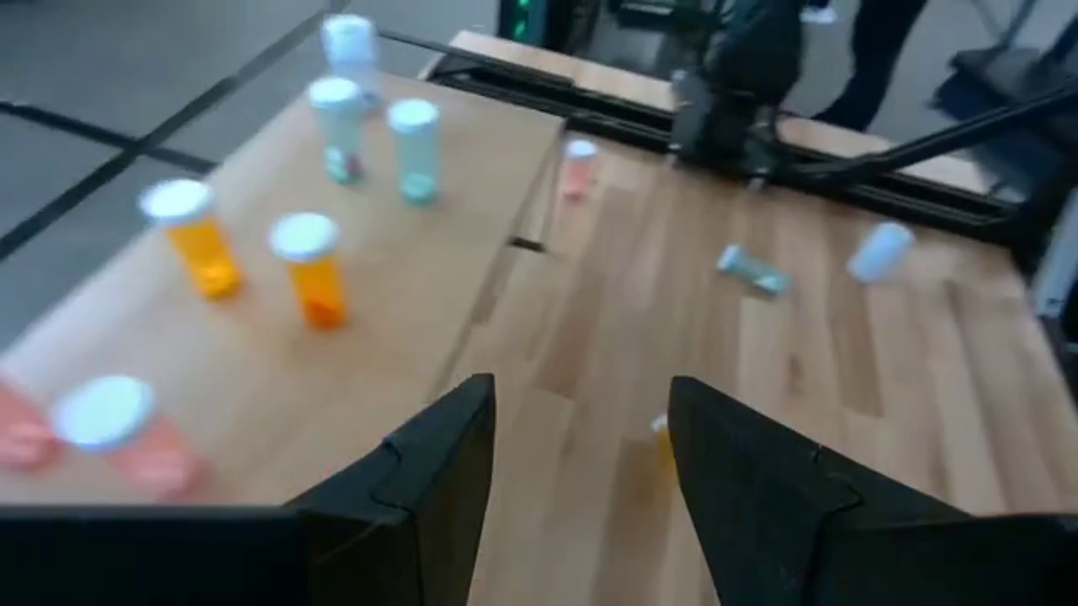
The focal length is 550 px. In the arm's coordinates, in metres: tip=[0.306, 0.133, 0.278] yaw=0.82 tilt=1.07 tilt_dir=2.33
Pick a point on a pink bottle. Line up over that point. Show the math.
Pink bottle: at (110, 421)
Where the gripper would land: below the image
Offset right in the image ≈ -0.145 m
Offset up in the image ≈ 0.031 m
Image right, in the arm's axes = (cos(yaw), sin(yaw)) = (cos(0.82), sin(0.82)) = (0.682, 0.731)
Image up, in the arm's axes = (-sin(yaw), cos(yaw)) = (-0.731, 0.682)
Move = offset right * image right + offset up * image up = -0.145 * (0.682, 0.731) + 0.031 * (-0.731, 0.682) = (-0.122, -0.085) m
New position = tip + move = (0.306, 0.133) + (-0.122, -0.085) = (0.184, 0.048) m
Distance to move = sqrt((-0.122)^2 + (-0.085)^2) = 0.149 m
Lined up already (within 0.02 m)? 0.149 >= 0.02, so no
